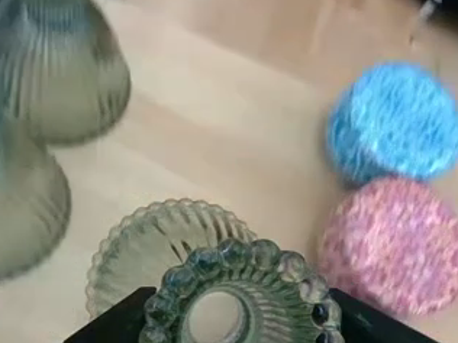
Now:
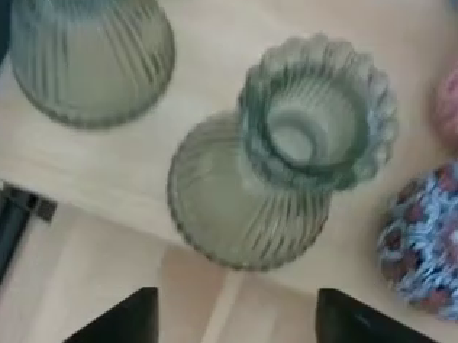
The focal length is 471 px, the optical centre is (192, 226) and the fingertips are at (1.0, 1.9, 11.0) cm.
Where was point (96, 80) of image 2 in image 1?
out of view
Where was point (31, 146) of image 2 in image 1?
out of view
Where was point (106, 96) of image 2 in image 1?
out of view
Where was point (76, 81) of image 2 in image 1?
out of view
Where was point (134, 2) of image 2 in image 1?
[22, 170]
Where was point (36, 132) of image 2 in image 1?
out of view
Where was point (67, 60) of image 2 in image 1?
out of view
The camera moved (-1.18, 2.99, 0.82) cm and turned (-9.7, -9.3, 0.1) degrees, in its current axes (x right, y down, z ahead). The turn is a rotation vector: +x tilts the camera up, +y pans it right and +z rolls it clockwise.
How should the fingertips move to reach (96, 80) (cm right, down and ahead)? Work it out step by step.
In image 1: out of view, so can't triangulate
Depth ~ 17.6 cm
Right of the camera = (x - centre x) * depth / focal length = (96 - 192) * 17.6 / 471 = -3.6 cm
Down from the camera = (y - centre y) * depth / focal length = (80 - 226) * 17.6 / 471 = -5.5 cm
Offset = (right, down, depth) - fingertips = (-3.6, -5.5, 17.6) - (1.0, 1.9, 11.0) = (-4.6, -7.4, 6.6) cm
Would the fingertips close on that exact spot? no
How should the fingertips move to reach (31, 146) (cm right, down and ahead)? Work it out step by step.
In image 1: out of view, so can't triangulate
Depth ~ 19.3 cm
Right of the camera = (x - centre x) * depth / focal length = (31 - 192) * 19.3 / 471 = -6.6 cm
Down from the camera = (y - centre y) * depth / focal length = (146 - 226) * 19.3 / 471 = -3.3 cm
Offset = (right, down, depth) - fingertips = (-6.6, -3.3, 19.3) - (1.0, 1.9, 11.0) = (-7.6, -5.2, 8.3) cm
Would the fingertips close on that exact spot? no
